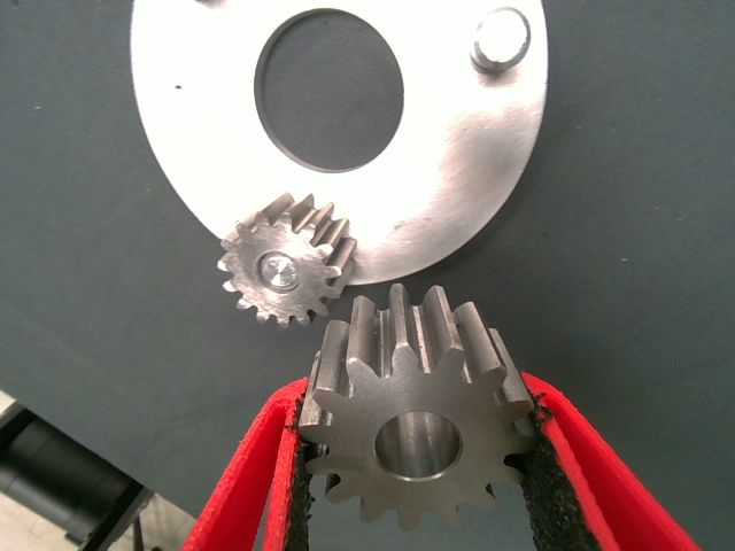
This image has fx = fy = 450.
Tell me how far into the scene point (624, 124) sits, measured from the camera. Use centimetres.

13

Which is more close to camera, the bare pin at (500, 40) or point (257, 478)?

point (257, 478)

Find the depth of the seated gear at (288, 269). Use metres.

0.13

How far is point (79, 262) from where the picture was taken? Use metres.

0.19

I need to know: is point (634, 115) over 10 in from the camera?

No

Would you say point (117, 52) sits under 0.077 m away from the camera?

No

